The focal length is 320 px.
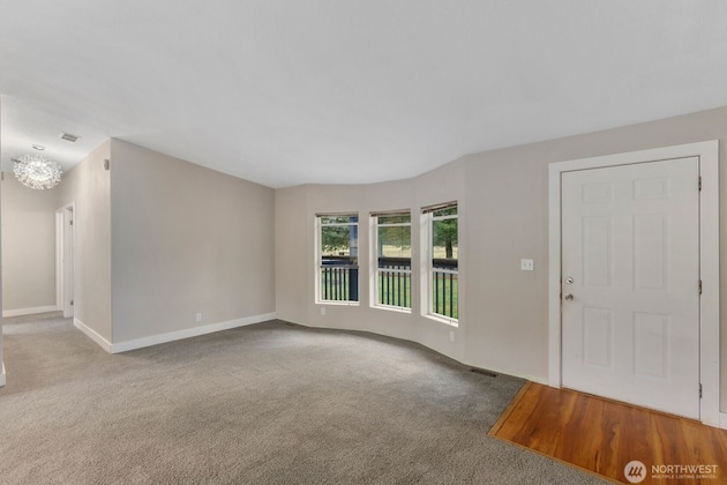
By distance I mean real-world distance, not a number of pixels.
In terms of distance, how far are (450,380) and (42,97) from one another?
192 inches

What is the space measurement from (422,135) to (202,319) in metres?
4.14

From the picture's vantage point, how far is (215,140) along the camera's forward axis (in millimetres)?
3853

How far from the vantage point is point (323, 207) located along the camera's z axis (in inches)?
207

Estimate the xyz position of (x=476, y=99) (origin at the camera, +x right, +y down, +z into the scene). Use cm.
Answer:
(87, -110, 247)

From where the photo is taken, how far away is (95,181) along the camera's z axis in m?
4.49

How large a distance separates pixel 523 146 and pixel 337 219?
9.87ft

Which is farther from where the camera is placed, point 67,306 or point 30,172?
point 67,306

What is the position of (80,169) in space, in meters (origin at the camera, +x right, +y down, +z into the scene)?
(-4.59, -1.19, 5.16)

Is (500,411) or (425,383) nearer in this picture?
(500,411)

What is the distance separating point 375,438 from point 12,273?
7783 millimetres

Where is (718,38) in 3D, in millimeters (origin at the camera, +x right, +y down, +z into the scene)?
(1902, -1093, 1728)

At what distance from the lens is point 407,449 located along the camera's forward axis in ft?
6.90

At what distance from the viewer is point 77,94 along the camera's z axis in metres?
2.99

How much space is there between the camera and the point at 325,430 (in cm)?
233

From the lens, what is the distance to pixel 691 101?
2319 millimetres

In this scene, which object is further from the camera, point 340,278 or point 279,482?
point 340,278

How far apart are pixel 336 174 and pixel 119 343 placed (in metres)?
3.57

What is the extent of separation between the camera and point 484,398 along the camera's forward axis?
279cm

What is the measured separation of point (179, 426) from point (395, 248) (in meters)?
3.32

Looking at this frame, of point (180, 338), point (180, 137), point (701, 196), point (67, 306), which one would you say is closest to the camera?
point (701, 196)

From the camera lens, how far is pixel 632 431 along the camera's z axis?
7.68ft

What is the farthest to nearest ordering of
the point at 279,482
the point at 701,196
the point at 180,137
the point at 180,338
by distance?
the point at 180,338
the point at 180,137
the point at 701,196
the point at 279,482
